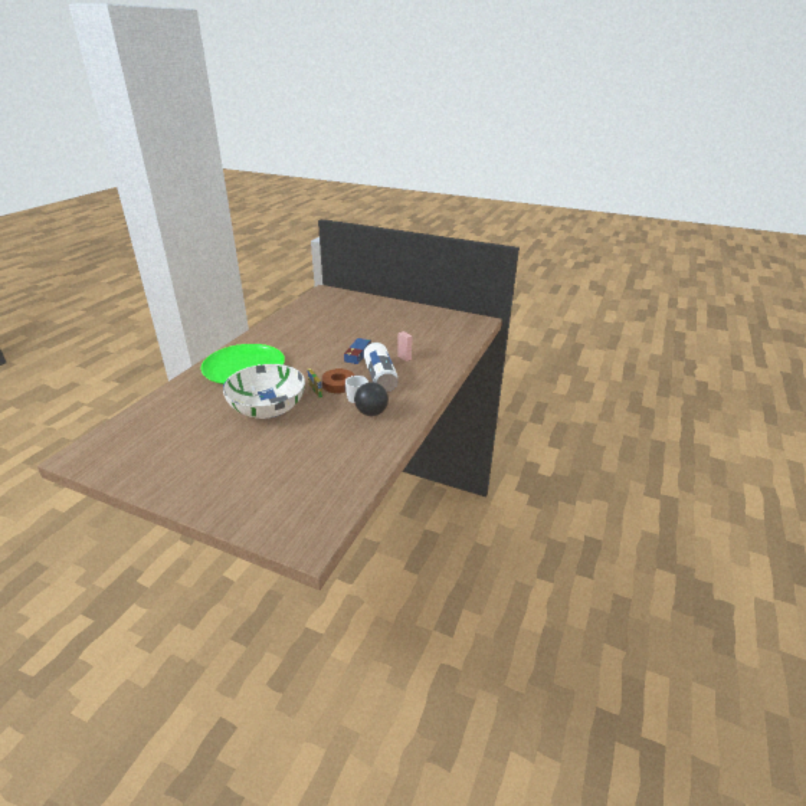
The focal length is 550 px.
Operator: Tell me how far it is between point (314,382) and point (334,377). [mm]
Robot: 64 mm
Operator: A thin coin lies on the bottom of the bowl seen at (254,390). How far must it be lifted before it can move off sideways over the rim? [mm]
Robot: 49 mm
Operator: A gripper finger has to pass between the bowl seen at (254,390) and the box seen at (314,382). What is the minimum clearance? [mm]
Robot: 27 mm
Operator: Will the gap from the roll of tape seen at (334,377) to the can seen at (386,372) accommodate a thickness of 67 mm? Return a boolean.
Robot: false
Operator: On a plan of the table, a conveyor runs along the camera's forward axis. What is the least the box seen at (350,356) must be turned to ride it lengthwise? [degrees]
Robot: 18°
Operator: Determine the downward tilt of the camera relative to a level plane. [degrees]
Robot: 34°
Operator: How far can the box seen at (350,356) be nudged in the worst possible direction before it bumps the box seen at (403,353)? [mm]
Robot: 74 mm
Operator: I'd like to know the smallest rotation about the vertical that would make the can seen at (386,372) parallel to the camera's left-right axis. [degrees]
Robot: 77°
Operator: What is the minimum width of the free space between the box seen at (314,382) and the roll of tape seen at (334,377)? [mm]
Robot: 14 mm
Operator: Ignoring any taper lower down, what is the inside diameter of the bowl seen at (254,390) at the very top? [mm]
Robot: 152 mm
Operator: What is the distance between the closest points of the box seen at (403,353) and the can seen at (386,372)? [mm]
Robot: 36 mm
